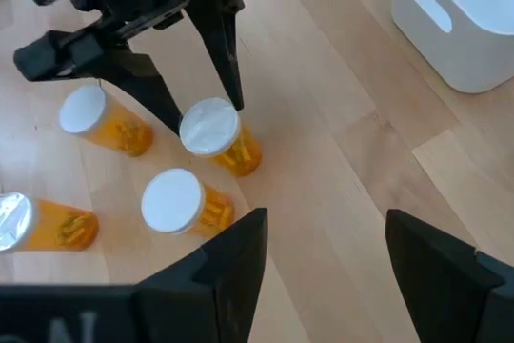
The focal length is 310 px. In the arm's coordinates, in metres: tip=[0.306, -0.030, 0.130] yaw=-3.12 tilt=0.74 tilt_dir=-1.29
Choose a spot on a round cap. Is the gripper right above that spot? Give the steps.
Round cap: at (84, 106)
Going straight down, the gripper lands at: (355, 257)
Gap right in the picture ~ -0.218 m
Gap up in the picture ~ 0.124 m
Picture right, in the arm's axes = (cos(yaw), sin(yaw)) = (cos(-3.12), sin(-3.12)) = (-1.000, -0.022)
Picture up, in the arm's axes = (-sin(yaw), cos(yaw)) = (0.022, -1.000)
Move = gap right * picture right + gap up * picture up = -0.218 * (-1.000, -0.022) + 0.124 * (0.022, -1.000) = (0.221, -0.119) m
New position = tip + move = (0.306, -0.030) + (0.221, -0.119) = (0.527, -0.149) m
Length of the move = sqrt(0.221**2 + (-0.119)**2) = 0.251 m
Lined up (within 0.02 m)? 0.251 >= 0.02, so no
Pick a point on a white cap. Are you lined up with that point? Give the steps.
White cap: at (210, 119)
Going straight down, the gripper lands at: (355, 257)
Gap right in the picture ~ -0.093 m
Gap up in the picture ~ 0.093 m
Picture right, in the arm's axes = (cos(yaw), sin(yaw)) = (cos(-3.12), sin(-3.12)) = (-1.000, -0.022)
Picture up, in the arm's axes = (-sin(yaw), cos(yaw)) = (0.022, -1.000)
Move = gap right * picture right + gap up * picture up = -0.093 * (-1.000, -0.022) + 0.093 * (0.022, -1.000) = (0.095, -0.091) m
New position = tip + move = (0.306, -0.030) + (0.095, -0.091) = (0.401, -0.121) m
Length of the move = sqrt(0.095**2 + (-0.091)**2) = 0.132 m
Lined up (within 0.02 m)? 0.132 >= 0.02, so no
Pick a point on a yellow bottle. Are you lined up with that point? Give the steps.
Yellow bottle: at (39, 225)
Going straight down, the gripper lands at: (355, 257)
Gap right in the picture ~ -0.250 m
Gap up in the picture ~ 0.025 m
Picture right, in the arm's axes = (cos(yaw), sin(yaw)) = (cos(-3.12), sin(-3.12)) = (-1.000, -0.022)
Picture up, in the arm's axes = (-sin(yaw), cos(yaw)) = (0.022, -1.000)
Move = gap right * picture right + gap up * picture up = -0.250 * (-1.000, -0.022) + 0.025 * (0.022, -1.000) = (0.251, -0.020) m
New position = tip + move = (0.306, -0.030) + (0.251, -0.020) = (0.557, -0.050) m
Length of the move = sqrt(0.251**2 + (-0.020)**2) = 0.252 m
Lined up (within 0.02 m)? 0.252 >= 0.02, so no
